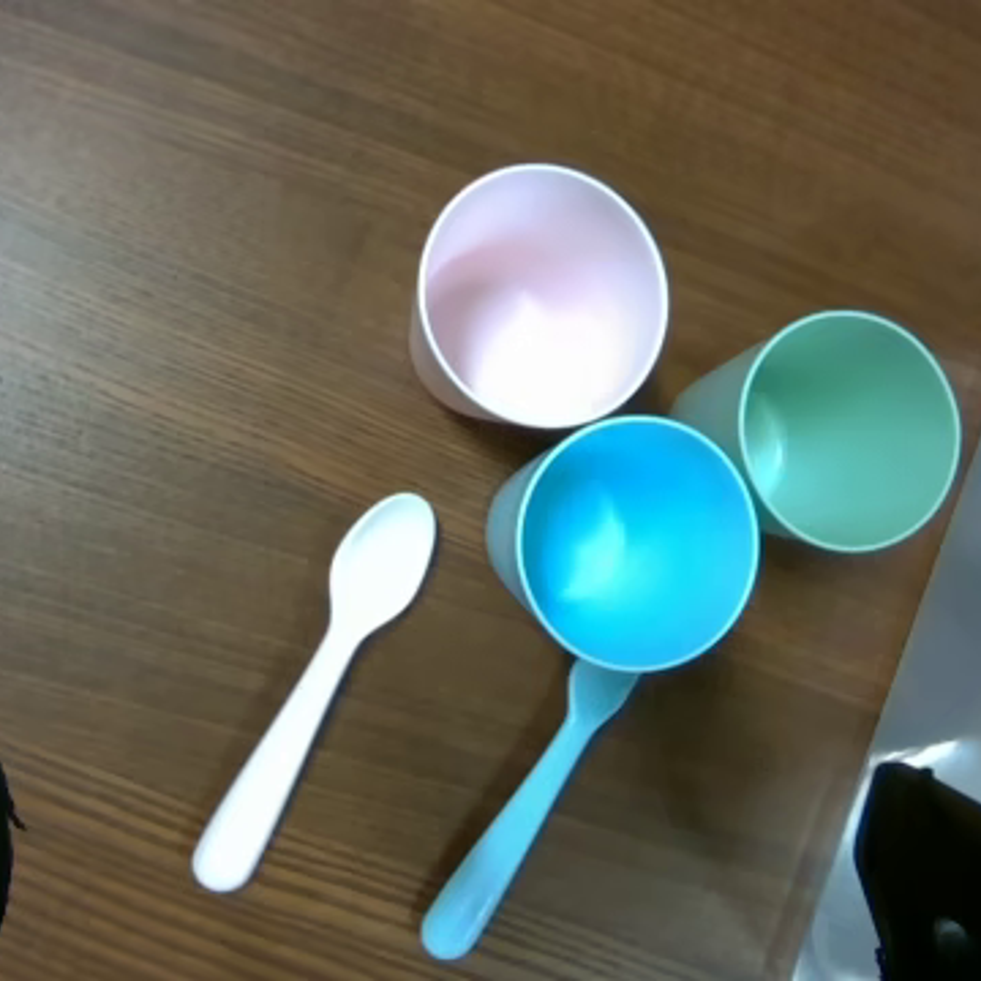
Left of the end effector or right of it, where's the blue fork?
A. right B. left
-> A.
I need to know whether the white spoon is less than 500 mm from the hand's fingertips.
A. Yes B. No
-> A.
how far forward must the claw go to be level with the blue fork
A. 180 mm B. 107 mm C. 63 mm
-> A.
